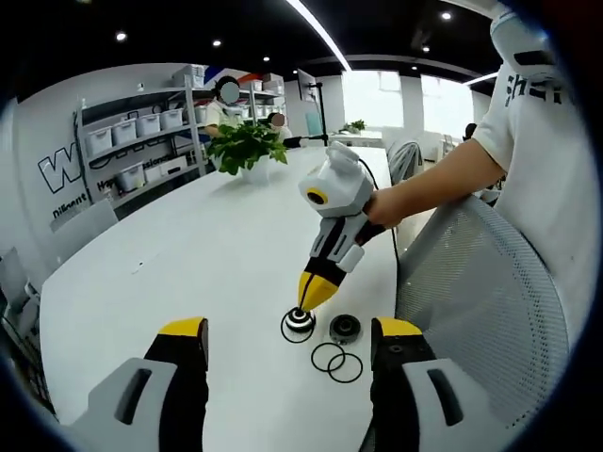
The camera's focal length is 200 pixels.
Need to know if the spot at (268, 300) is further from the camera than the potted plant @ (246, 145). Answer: no
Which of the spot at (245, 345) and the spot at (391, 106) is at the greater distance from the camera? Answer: spot at (391, 106)
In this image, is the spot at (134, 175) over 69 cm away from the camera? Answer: yes
